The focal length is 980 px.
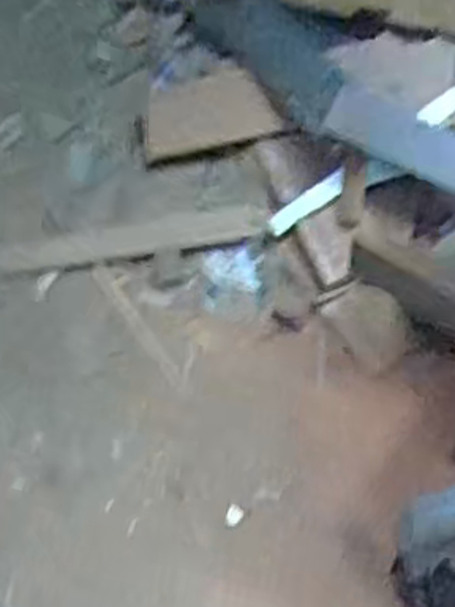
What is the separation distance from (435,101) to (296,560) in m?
0.647

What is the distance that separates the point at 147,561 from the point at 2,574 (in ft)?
0.629

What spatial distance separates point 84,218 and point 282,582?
2.028 ft

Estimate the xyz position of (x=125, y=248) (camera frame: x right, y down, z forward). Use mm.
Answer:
(-152, -78, 1500)

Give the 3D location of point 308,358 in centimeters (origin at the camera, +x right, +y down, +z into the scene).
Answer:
(11.9, 8.1, 142.7)

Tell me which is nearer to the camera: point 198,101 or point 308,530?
point 308,530

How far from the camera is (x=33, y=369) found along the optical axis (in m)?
1.406

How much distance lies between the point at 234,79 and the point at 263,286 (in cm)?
31.2

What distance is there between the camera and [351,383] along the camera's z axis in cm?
141.6

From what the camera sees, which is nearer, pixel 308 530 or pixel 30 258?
pixel 308 530

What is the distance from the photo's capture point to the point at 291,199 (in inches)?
57.28

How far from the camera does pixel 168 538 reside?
132.1cm

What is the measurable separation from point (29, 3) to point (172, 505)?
820 mm

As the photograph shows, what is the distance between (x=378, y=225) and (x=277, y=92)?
0.248 metres

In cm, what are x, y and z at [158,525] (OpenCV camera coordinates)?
(-9.6, 30.8, 133.1)

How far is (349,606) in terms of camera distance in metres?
1.291

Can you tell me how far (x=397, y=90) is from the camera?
138.5 centimetres

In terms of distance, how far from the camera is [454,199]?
1341 mm

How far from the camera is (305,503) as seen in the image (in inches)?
53.56

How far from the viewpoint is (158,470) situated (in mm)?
1370

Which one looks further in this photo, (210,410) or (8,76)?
(8,76)
